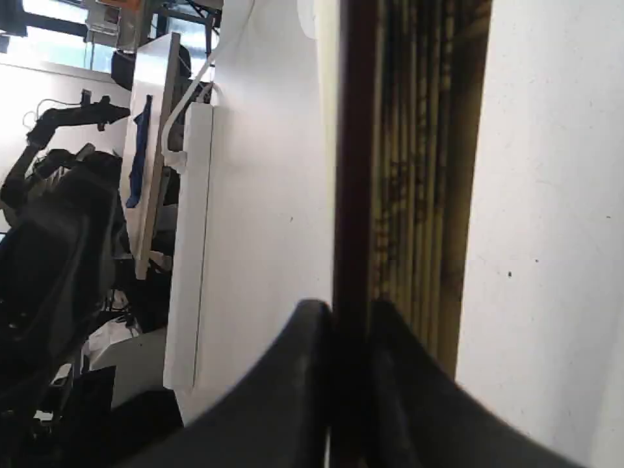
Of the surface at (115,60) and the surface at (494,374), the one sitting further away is the surface at (115,60).
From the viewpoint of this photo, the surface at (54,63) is 145.1 inches away.
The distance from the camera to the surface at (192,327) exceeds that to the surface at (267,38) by 8.3 inches.
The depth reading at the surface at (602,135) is 7.8 inches.
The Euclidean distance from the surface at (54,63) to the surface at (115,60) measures 21.0 inches.
